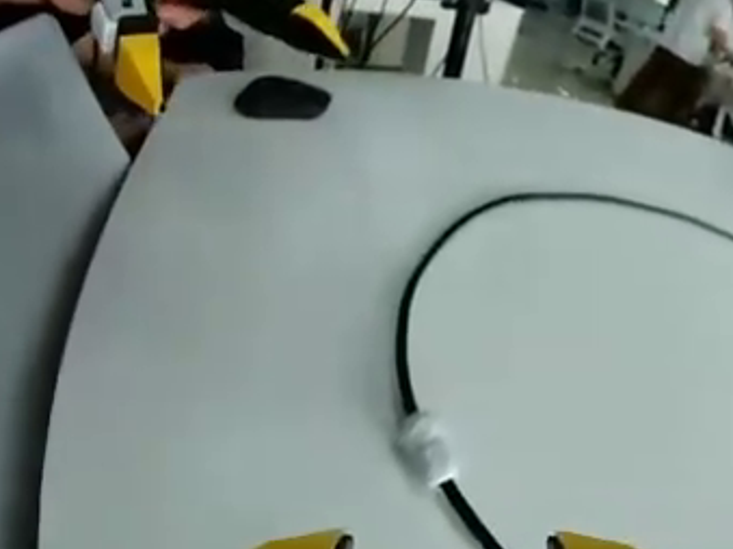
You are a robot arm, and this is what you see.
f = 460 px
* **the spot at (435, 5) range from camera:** 1.74 m.
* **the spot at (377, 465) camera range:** 0.19 m.
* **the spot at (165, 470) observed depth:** 0.18 m.
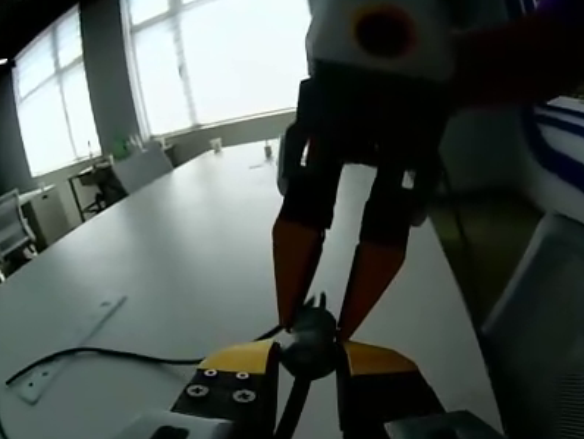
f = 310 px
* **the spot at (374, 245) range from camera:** 0.13 m.
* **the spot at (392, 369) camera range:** 0.09 m.
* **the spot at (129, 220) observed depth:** 0.96 m.
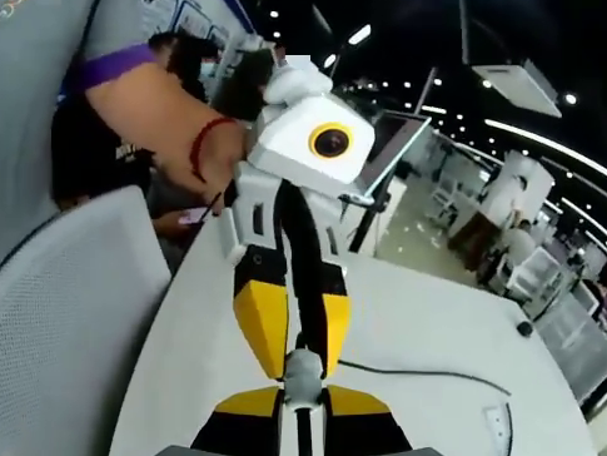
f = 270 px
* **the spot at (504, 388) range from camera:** 0.38 m.
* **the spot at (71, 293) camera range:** 0.20 m.
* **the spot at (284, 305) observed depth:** 0.13 m.
